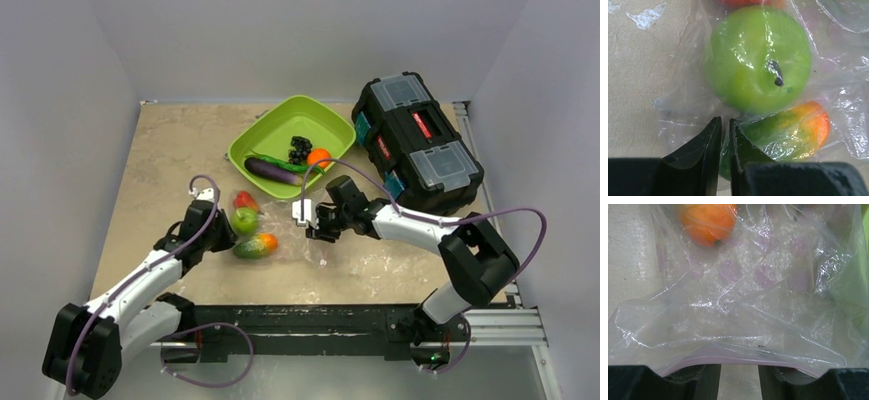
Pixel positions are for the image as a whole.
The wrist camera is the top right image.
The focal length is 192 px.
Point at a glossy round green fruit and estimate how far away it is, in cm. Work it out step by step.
Pixel: (757, 67)
Endpoints: (731, 107), (785, 12)
Size in pixels = sqrt((785 - 731)^2 + (107 - 12)^2) = 109 px
Real size: about 7.0 cm
Distance from the camera = focal length * real size / size in pixels = 192 * 7.0 / 109 = 12.3 cm
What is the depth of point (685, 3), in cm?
15.8
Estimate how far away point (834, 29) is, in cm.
21.8
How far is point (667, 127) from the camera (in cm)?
16.9
